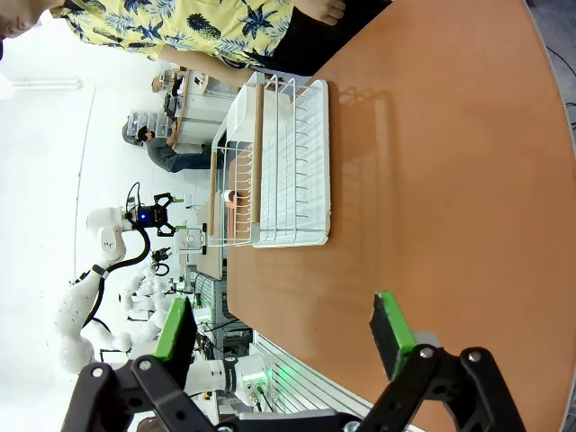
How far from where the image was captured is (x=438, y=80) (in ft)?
1.173

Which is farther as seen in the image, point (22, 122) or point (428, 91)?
point (22, 122)

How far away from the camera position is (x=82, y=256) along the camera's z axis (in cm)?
310.5

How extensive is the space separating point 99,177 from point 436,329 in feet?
12.425

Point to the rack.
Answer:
(290, 163)

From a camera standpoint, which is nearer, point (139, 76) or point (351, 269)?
point (351, 269)

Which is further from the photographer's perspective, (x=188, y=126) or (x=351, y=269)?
(x=188, y=126)

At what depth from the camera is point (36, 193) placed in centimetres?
293.8

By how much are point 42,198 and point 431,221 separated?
3963 millimetres

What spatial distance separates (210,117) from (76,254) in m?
2.212

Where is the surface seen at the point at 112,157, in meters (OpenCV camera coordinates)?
(-2.034, -0.757, 3.350)

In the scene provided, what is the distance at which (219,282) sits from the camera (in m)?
2.071

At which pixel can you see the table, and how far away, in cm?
(441, 179), 35.7 cm

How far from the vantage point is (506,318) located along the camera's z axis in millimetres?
259

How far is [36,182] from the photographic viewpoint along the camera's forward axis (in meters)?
2.944

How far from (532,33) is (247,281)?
3.482 feet

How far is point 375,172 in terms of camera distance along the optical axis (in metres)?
0.484

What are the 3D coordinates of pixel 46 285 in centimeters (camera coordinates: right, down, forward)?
(-271.8, 71.1, 289.5)

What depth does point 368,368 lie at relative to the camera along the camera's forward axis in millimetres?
456
